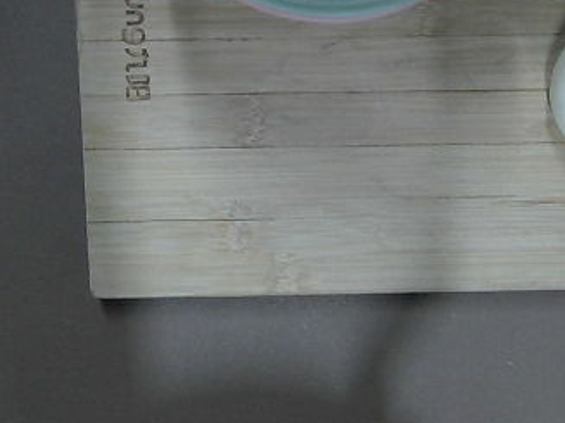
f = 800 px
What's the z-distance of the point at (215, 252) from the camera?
I'd say 0.339 m.
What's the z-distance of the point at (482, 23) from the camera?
I'd say 0.323 m.
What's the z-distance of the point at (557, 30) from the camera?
I'd say 0.323 m.
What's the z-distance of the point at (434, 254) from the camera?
I'd say 0.339 m.
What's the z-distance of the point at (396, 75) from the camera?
I'd say 0.326 m.
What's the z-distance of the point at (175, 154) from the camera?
I'd say 0.332 m.
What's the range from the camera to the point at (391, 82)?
Roughly 0.327 m from the viewpoint.
